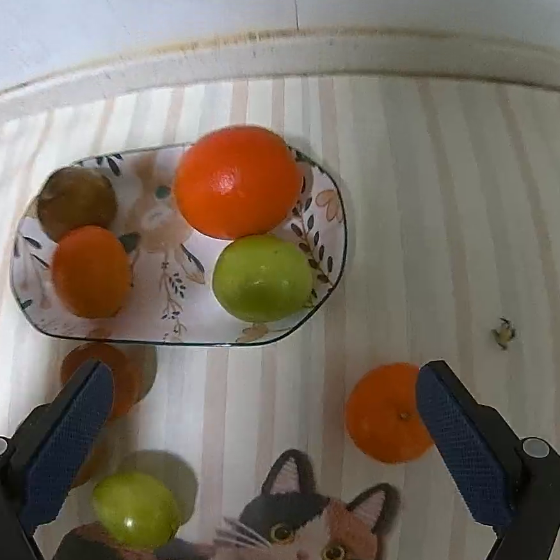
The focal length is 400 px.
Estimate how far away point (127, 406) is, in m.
0.24
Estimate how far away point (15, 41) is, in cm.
30.2
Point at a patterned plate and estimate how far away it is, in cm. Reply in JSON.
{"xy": [29, 281], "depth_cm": 29.6}
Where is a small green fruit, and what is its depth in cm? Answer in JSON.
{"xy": [136, 508], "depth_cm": 20.0}
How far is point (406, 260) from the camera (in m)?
0.28
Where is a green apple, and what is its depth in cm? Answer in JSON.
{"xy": [264, 278], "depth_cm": 23.1}
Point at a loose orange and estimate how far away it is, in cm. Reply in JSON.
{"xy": [388, 412], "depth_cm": 20.3}
